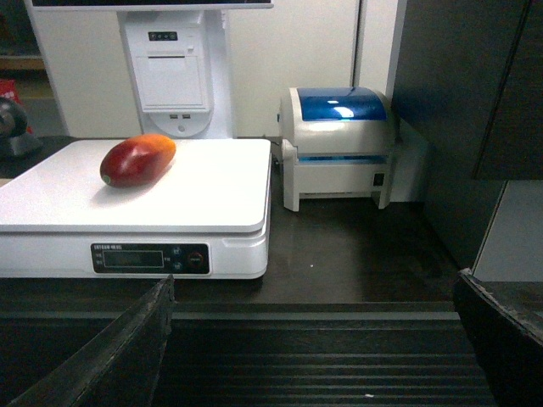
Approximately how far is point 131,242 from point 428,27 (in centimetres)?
40.3

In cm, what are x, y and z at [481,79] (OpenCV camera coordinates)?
(16.3, -10.5, 27.3)

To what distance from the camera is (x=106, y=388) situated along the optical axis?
0.218 ft

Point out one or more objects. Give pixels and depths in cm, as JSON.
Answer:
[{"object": "label printer", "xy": [338, 147], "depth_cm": 50.7}]

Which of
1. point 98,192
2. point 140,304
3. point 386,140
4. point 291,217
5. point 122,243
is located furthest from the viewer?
point 291,217

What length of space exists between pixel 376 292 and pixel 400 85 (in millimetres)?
292

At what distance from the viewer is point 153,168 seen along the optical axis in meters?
0.436

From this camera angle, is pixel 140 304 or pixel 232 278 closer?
pixel 140 304

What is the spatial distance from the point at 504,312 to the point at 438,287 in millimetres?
363

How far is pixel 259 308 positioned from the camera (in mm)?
389

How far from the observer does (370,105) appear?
1.689ft

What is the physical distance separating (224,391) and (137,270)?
0.657 feet

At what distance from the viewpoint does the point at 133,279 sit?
0.407 meters

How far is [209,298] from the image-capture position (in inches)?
15.39

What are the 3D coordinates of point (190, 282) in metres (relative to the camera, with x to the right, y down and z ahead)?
(-0.105, 0.087, 0.411)

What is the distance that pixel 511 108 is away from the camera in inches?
10.04

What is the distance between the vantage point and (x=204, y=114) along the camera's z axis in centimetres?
65.3

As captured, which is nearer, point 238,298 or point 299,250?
point 238,298
